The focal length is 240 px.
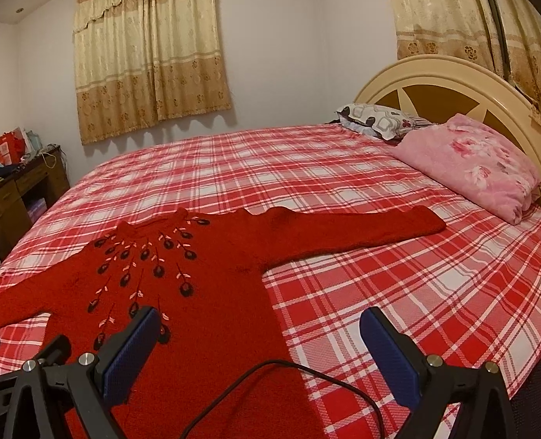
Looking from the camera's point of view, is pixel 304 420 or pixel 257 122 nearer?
pixel 304 420

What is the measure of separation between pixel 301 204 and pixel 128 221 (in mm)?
413

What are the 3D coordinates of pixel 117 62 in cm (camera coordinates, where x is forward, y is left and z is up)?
(150.4, 136.2, 149.3)

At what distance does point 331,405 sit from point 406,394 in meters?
0.165

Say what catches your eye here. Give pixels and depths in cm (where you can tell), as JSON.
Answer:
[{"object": "black cable", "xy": [236, 383]}, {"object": "cream headboard", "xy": [452, 84]}, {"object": "patterned pillow", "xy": [378, 119], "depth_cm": 108.4}, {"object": "folded pink floral blanket", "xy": [471, 169]}]

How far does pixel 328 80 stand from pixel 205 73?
120.7cm

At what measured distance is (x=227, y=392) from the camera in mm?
184

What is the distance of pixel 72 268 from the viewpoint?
0.354 meters

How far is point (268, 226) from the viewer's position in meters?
0.443

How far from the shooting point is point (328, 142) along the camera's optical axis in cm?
103.3

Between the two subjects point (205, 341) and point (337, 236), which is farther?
point (337, 236)

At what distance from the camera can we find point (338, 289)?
11.99 inches

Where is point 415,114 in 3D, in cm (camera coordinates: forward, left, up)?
(114.3, -87.2, 64.3)

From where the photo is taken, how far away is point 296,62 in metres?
2.015

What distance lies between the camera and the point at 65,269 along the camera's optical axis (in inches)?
13.74

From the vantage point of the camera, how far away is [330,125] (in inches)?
57.66

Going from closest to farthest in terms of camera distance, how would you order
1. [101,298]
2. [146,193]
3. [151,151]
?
[101,298] < [146,193] < [151,151]

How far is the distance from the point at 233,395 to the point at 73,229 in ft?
1.963
